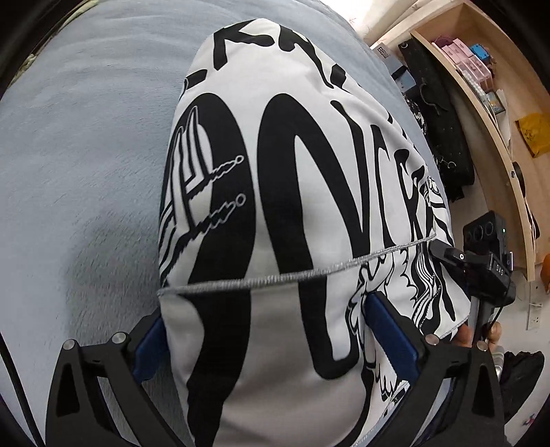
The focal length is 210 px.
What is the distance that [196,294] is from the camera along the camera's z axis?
64mm

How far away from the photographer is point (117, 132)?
102mm

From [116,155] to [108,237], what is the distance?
2.07 inches

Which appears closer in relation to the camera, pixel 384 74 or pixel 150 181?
pixel 150 181

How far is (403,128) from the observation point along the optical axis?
1.236ft

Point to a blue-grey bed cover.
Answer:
(86, 138)

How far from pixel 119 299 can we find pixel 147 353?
4.4cm

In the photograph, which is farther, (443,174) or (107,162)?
(443,174)

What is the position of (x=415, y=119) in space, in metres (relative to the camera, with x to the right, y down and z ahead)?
(0.432, -0.346, 0.476)

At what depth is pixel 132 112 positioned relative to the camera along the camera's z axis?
4.32 inches

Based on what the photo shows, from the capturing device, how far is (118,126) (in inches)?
4.04

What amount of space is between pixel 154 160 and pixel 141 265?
0.067 meters

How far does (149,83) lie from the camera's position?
0.119m

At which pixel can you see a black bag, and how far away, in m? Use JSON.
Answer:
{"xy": [443, 138], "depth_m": 0.596}

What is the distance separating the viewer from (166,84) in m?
0.128

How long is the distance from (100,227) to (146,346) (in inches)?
2.89

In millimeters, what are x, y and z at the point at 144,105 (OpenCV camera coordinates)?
(-96, -94, 115)

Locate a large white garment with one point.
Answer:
[292,155]

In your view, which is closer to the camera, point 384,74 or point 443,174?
point 384,74

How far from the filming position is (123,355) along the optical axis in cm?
5.3
